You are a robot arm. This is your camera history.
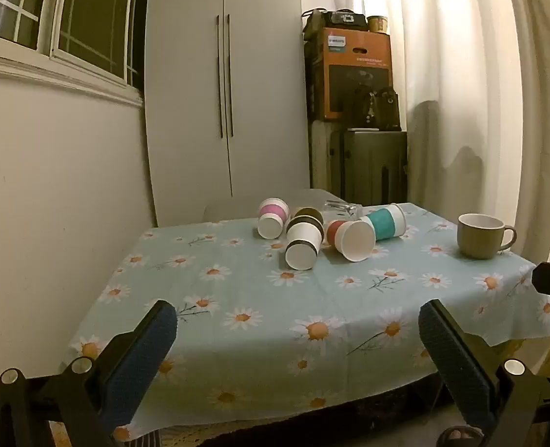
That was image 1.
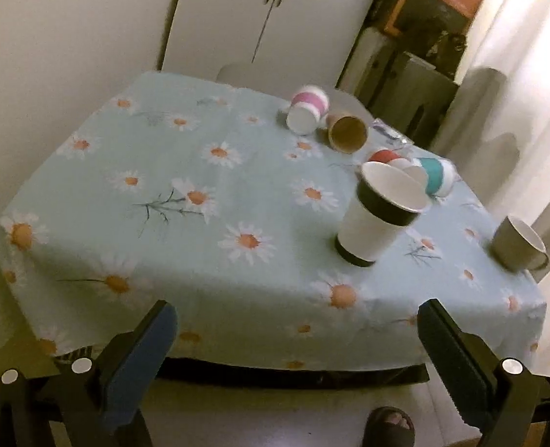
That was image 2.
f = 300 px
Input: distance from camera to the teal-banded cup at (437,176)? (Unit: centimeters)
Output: About 45.7 centimetres
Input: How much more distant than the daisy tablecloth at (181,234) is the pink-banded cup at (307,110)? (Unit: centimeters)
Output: About 22.0 centimetres
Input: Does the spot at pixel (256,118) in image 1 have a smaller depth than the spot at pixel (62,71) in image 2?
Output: No
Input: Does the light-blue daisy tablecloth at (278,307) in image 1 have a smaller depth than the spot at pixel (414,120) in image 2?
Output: Yes
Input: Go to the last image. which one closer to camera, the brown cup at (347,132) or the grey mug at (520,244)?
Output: The grey mug
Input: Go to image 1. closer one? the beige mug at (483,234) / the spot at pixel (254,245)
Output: The beige mug at (483,234)
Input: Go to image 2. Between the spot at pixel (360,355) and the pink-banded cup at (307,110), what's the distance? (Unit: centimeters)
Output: About 38.7 centimetres
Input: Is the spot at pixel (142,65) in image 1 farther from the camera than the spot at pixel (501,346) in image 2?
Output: Yes
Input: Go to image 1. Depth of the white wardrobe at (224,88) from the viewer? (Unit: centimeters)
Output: About 167.4 centimetres
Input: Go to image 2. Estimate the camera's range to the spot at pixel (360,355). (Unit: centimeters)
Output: About 33.5 centimetres
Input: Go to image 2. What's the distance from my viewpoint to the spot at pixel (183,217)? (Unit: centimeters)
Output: About 28.0 centimetres
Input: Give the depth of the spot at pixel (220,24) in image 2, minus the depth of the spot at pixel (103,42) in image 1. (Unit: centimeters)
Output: 28.0 centimetres
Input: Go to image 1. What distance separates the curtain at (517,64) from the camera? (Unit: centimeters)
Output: About 67.1 centimetres
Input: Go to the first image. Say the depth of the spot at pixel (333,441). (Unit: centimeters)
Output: About 50.3 centimetres
